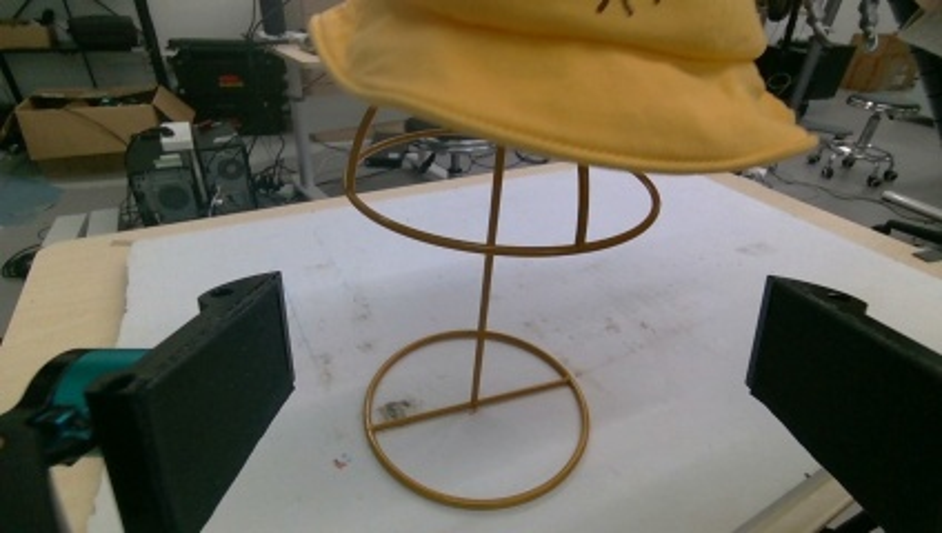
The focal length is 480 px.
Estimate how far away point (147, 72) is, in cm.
270.4
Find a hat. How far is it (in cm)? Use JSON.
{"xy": [616, 83], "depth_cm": 15.3}
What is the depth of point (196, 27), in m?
2.733
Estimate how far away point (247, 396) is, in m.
0.074
